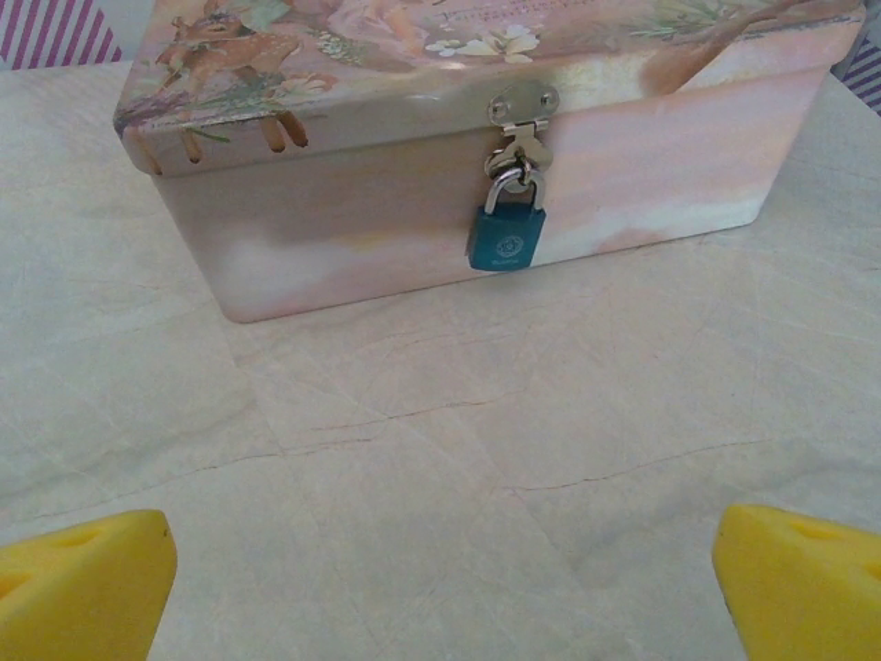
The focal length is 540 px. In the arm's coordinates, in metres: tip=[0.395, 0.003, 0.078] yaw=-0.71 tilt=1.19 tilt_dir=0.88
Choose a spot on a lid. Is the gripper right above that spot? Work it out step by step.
Lid: at (237, 81)
Where the gripper would land: (454, 634)
Offset right in the picture: about -0.062 m
Offset up in the picture: about 0.133 m
Picture right, in the arm's axes = (cos(yaw), sin(yaw)) = (cos(-0.71), sin(-0.71)) = (0.758, -0.652)
Picture up, in the arm's axes = (-sin(yaw), cos(yaw)) = (0.652, 0.758)
Move = offset right * picture right + offset up * picture up = -0.062 * (0.758, -0.652) + 0.133 * (0.652, 0.758) = (0.040, 0.141) m
Goal = tip + move = (0.395, 0.003) + (0.040, 0.141) = (0.435, 0.144) m
Length of the move = sqrt(0.040^2 + 0.141^2) = 0.147 m
Lined up (within 0.02 m)? 0.147 >= 0.02, so no
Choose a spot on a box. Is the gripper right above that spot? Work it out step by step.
Box: at (325, 143)
Where the gripper would land: (454, 634)
Offset right in the picture: about -0.034 m
Offset up in the picture: about 0.117 m
Picture right, in the arm's axes = (cos(yaw), sin(yaw)) = (cos(-0.71), sin(-0.71)) = (0.758, -0.652)
Picture up, in the arm's axes = (-sin(yaw), cos(yaw)) = (0.652, 0.758)
Move = offset right * picture right + offset up * picture up = -0.034 * (0.758, -0.652) + 0.117 * (0.652, 0.758) = (0.051, 0.111) m
Goal = tip + move = (0.395, 0.003) + (0.051, 0.111) = (0.446, 0.114) m
Length of the move = sqrt(0.051^2 + 0.111^2) = 0.122 m
Lined up (within 0.02 m)? 0.122 >= 0.02, so no
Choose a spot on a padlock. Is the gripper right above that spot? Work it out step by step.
Padlock: at (505, 230)
Where the gripper would land: (454, 634)
Offset right in the picture: about 0.023 m
Offset up in the picture: about 0.122 m
Picture right, in the arm's axes = (cos(yaw), sin(yaw)) = (cos(-0.71), sin(-0.71)) = (0.758, -0.652)
Picture up, in the arm's axes = (-sin(yaw), cos(yaw)) = (0.652, 0.758)
Move = offset right * picture right + offset up * picture up = 0.023 * (0.758, -0.652) + 0.122 * (0.652, 0.758) = (0.097, 0.077) m
Goal = tip + move = (0.395, 0.003) + (0.097, 0.077) = (0.492, 0.080) m
Length of the move = sqrt(0.097^2 + 0.077^2) = 0.124 m
Lined up (within 0.02 m)? 0.124 >= 0.02, so no
